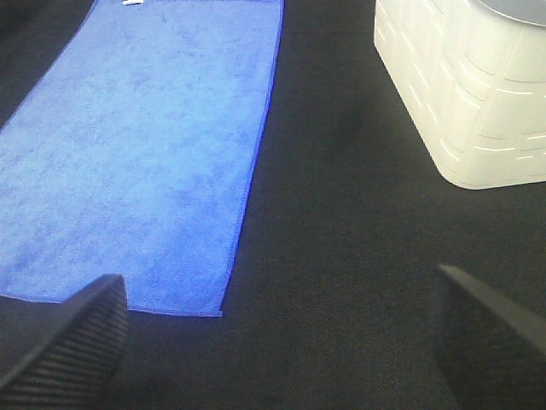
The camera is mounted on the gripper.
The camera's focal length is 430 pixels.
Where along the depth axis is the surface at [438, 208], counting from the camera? 415 mm
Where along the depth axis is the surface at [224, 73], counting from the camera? 558 mm
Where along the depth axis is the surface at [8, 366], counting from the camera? 74 mm
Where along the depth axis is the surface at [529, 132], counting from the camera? 352 mm
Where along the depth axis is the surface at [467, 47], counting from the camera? 320 mm
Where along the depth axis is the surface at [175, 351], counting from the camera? 343 mm
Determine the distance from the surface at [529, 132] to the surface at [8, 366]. 384 mm
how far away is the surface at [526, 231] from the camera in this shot 394 mm
